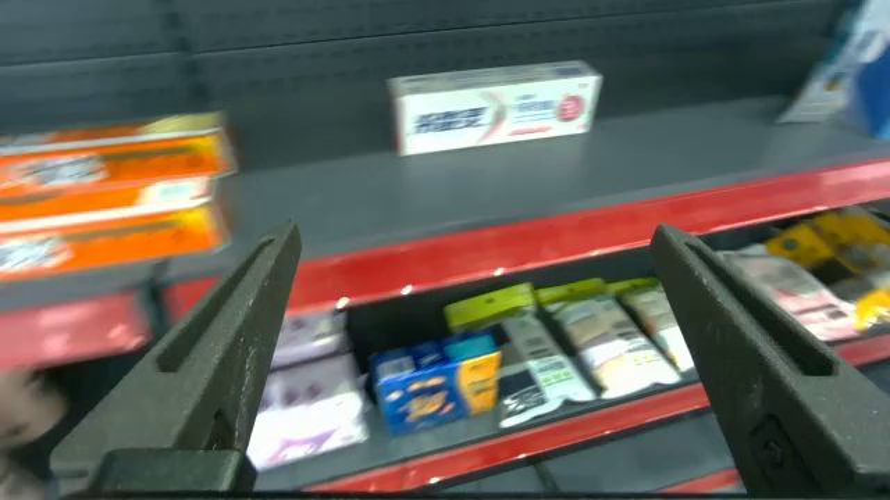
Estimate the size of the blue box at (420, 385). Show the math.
True size ≈ 16.6 cm
Edge pixels: (377, 396), (498, 368)
Size in pixels = √((498 - 377)² + (396 - 368)²) = 124 px
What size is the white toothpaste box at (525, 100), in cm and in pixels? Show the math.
True size ≈ 19.9 cm
Edge pixels: (395, 117), (598, 91)
Size in pixels = √((598 - 395)² + (117 - 91)²) = 205 px
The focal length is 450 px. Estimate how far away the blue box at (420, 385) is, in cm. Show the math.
Depth = focal length × true size / size in pixels = 450 × 16.6 / 124 = 60.2 cm
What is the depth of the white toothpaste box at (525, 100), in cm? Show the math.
Depth = focal length × true size / size in pixels = 450 × 19.9 / 205 = 43.7 cm
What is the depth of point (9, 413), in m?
0.63
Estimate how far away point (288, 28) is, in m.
0.51
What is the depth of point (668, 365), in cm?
72.1
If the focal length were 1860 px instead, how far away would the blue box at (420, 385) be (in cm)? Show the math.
Depth = focal length × true size / size in pixels = 1860 × 16.6 / 124 = 249.0 cm
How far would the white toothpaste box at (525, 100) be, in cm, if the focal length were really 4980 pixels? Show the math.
Depth = focal length × true size / size in pixels = 4980 × 19.9 / 205 = 483.4 cm
